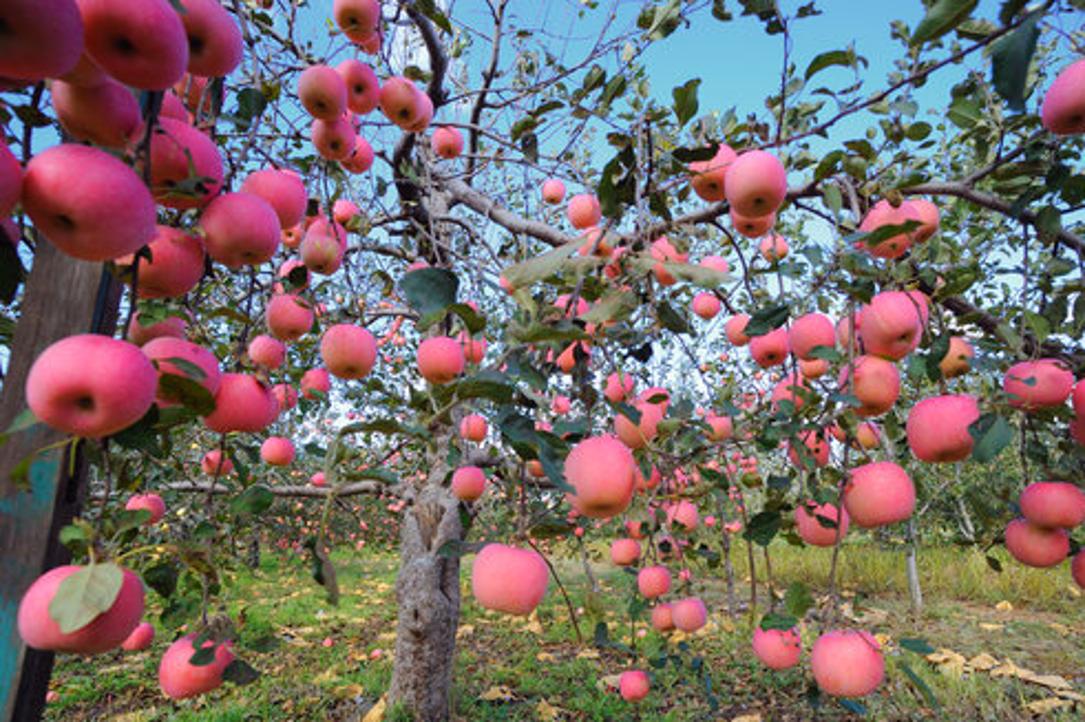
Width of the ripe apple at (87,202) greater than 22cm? no
